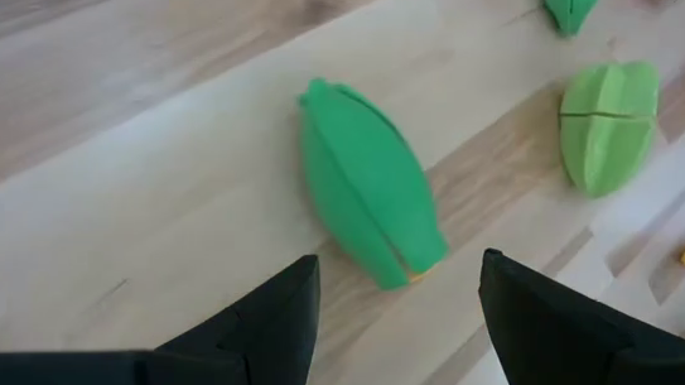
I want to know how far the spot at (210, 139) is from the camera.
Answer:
17.8 cm
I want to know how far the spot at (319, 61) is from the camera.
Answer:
19.6 cm
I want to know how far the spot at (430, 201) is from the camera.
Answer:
17.2 cm
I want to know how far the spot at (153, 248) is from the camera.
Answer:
16.9 cm
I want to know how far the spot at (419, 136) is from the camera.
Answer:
21.3 cm
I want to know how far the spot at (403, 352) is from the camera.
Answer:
20.5 cm
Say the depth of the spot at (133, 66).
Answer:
16.9 cm
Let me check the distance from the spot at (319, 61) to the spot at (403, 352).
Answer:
15.0 cm
